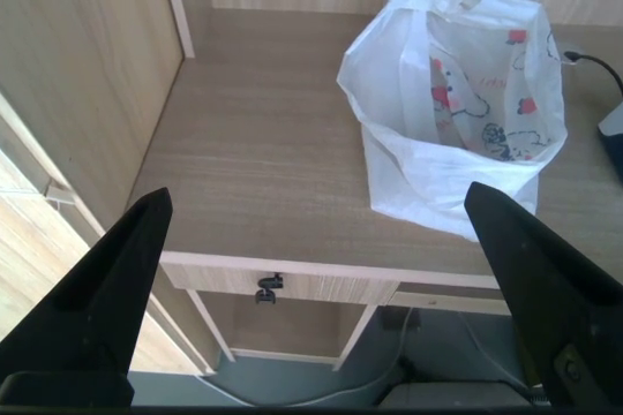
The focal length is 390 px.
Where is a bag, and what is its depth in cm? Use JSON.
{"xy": [467, 115], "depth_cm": 49.2}
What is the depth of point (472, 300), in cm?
47.2
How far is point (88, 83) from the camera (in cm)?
33.3
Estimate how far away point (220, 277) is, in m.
0.468
